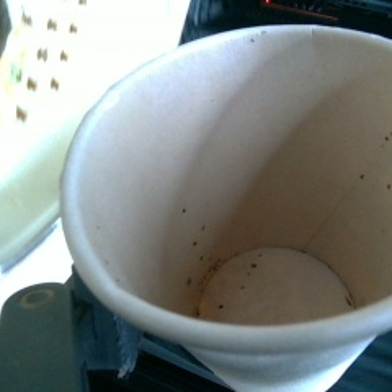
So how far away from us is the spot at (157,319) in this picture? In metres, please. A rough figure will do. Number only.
0.05

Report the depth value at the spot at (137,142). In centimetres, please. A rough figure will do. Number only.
9

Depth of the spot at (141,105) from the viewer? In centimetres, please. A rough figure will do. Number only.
9

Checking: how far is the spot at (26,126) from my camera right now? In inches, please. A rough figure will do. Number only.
5

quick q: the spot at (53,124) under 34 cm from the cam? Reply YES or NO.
YES.

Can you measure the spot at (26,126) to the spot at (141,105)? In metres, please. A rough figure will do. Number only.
0.07

